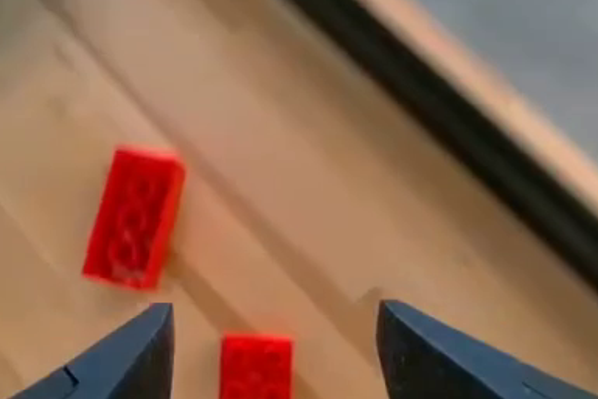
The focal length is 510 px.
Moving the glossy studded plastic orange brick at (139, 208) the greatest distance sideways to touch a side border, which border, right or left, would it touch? right
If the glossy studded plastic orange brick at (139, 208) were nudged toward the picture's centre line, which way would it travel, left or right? right
